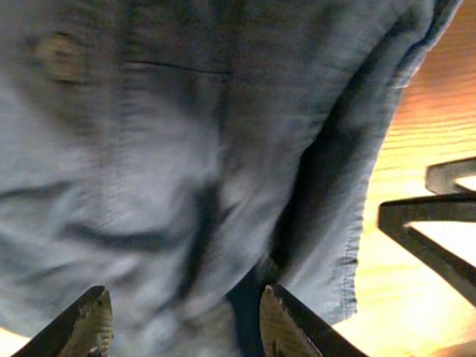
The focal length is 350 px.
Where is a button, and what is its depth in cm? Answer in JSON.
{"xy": [59, 53], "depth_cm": 19.1}
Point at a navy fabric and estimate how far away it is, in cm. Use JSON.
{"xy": [164, 116], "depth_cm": 21.3}
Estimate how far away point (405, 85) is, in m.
0.232
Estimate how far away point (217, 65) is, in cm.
21.0
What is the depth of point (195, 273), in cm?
25.1
